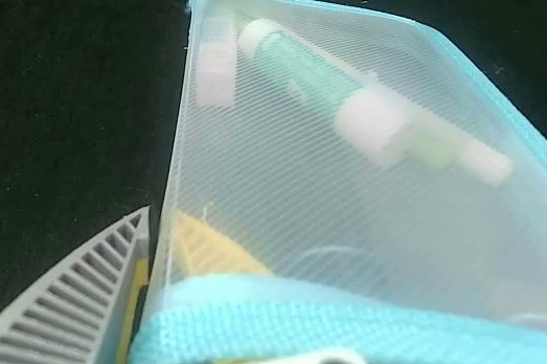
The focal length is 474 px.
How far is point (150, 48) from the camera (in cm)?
29.2
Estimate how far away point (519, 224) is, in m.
0.245
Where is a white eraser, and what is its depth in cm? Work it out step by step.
Location: (219, 68)
Edges: (195, 61), (236, 61)
Span in pixels = 236 − 195 = 41 px
Physical span ≈ 2.3 cm
Distance from the camera = focal length × physical span ÷ span in pixels = 474 × 2.3 ÷ 41 = 26.6 cm
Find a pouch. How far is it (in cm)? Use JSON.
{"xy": [330, 183], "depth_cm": 24.1}
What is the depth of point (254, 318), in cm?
8.8
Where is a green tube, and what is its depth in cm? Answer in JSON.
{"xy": [300, 68], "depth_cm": 27.3}
